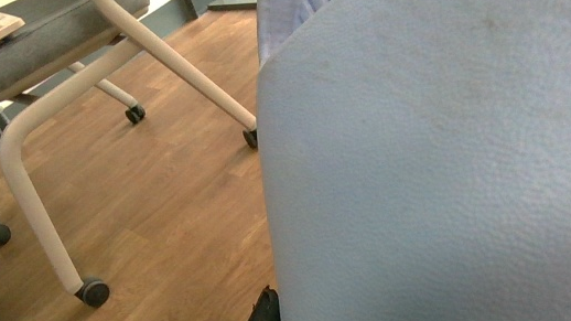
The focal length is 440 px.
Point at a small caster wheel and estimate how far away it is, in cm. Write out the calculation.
Location: (95, 291)
Opposite edges: (87, 303), (100, 281)
Span in the image = sqrt((100 - 87)^2 + (303 - 281)^2) = 26 px
Physical span ≈ 5.0 cm
Depth = focal length * physical span / span in the image = 440 * 5.0 / 26 = 84.6 cm
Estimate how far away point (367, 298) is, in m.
0.07
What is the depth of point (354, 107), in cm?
6.6
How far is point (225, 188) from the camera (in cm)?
101.9
